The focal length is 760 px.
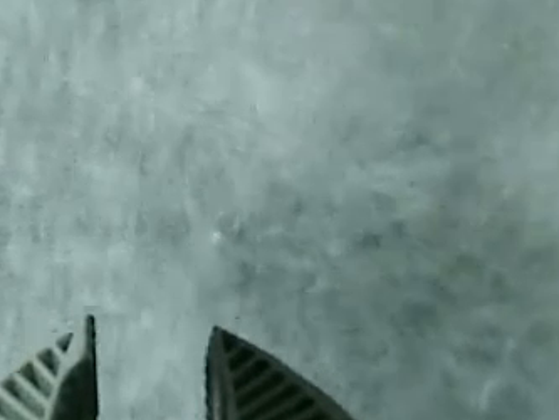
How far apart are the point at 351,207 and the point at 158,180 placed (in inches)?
1.76

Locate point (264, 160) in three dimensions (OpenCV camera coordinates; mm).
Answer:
(-3, -11, 176)

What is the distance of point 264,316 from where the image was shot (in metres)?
0.174

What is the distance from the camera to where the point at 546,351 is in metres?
0.184

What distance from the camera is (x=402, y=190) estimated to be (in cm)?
18.1

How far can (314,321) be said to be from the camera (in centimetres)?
17.6

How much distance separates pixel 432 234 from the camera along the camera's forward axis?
7.14 inches

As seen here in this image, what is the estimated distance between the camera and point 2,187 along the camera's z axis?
167mm

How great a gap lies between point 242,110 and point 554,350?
0.089 meters

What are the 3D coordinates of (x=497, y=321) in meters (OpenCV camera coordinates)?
(0.048, 0.025, 0.182)

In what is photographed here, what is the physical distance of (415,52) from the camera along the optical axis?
0.183 m

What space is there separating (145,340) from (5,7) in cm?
8.3

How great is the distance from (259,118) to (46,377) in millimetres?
91

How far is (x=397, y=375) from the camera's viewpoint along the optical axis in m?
0.178

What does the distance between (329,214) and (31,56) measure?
7.8 cm

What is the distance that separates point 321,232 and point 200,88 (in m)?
0.043

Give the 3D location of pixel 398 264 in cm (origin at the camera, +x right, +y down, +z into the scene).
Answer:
(2.7, 1.2, 18.0)

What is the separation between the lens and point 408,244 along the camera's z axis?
0.180m
